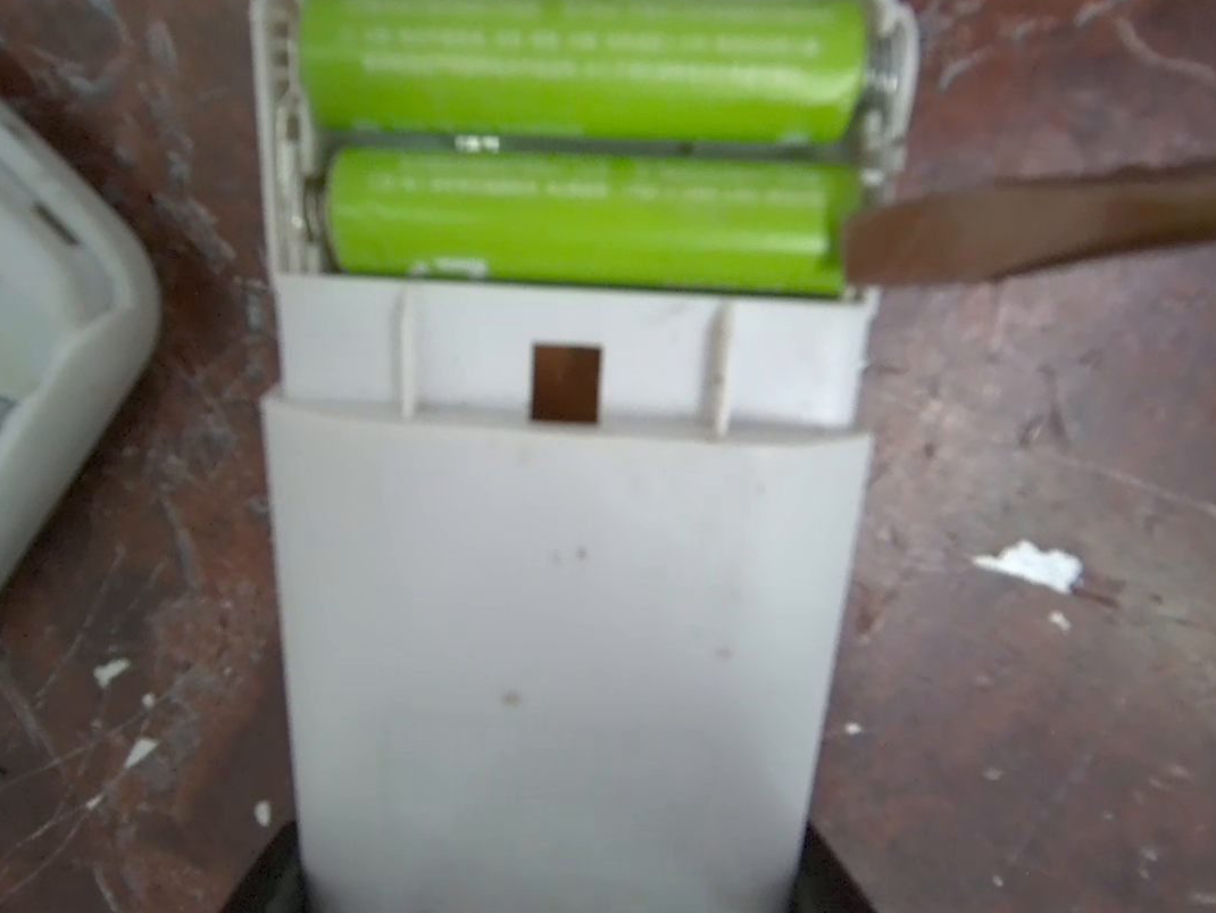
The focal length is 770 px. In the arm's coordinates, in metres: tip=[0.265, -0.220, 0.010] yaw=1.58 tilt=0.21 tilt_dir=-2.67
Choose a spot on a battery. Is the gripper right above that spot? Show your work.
Battery: pixel (561, 220)
Going straight down, the gripper lands at: (547, 871)
Error right in the picture ~ 0.003 m
Error up in the picture ~ 0.073 m
Picture right, in the arm's axes = (cos(yaw), sin(yaw)) = (cos(1.58), sin(1.58)) = (-0.009, 1.000)
Picture up, in the arm's axes = (-sin(yaw), cos(yaw)) = (-1.000, -0.009)
Move = error right * picture right + error up * picture up = 0.003 * (-0.009, 1.000) + 0.073 * (-1.000, -0.009) = (-0.073, 0.002) m
Target = tip + move = (0.265, -0.220) + (-0.073, 0.002) = (0.192, -0.218) m
Length of the move = sqrt((-0.073)**2 + 0.002**2) = 0.073 m
Lined up (within 0.02 m)? 0.073 >= 0.02, so no
